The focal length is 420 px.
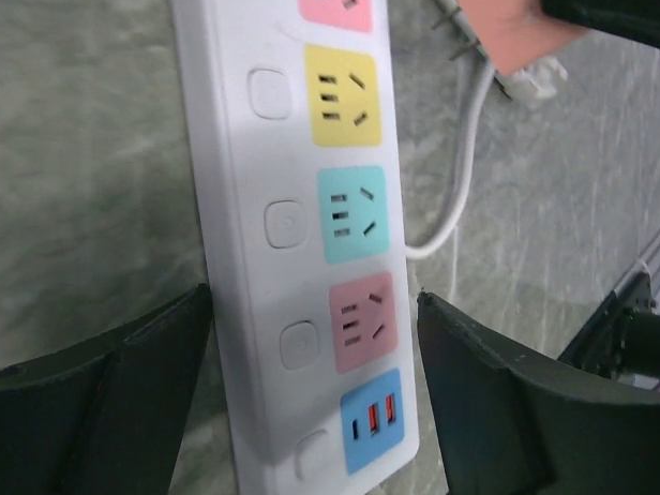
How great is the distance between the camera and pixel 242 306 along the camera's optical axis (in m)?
0.133

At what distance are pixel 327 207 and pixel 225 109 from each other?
47mm

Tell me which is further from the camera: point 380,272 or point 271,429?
point 380,272

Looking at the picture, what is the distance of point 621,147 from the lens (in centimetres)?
42.7

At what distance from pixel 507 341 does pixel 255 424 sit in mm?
86

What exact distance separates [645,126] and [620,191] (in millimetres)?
109

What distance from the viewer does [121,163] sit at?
0.440 feet

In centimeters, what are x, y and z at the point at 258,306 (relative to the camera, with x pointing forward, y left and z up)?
(13.4, 2.3, -1.9)

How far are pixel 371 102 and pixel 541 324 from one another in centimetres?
25.5

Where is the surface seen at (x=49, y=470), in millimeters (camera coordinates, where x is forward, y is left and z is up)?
(67, 45, -36)

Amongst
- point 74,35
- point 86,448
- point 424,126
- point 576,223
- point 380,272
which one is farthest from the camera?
point 576,223

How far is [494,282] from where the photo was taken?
0.919ft

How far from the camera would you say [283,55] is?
0.444 feet

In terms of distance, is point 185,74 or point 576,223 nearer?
point 185,74

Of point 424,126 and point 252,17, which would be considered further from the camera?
point 424,126

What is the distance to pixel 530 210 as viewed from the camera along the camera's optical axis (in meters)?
0.308

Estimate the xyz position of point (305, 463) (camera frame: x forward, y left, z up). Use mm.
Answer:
(148, 9, -77)

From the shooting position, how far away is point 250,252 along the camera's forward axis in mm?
132

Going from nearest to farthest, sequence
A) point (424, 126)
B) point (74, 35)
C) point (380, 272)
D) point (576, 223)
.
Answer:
point (74, 35) < point (380, 272) < point (424, 126) < point (576, 223)

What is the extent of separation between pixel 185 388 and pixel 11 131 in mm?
88

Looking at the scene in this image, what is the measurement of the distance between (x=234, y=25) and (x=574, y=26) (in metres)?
0.098

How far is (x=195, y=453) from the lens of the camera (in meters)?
0.154

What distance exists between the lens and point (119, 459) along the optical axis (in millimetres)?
87
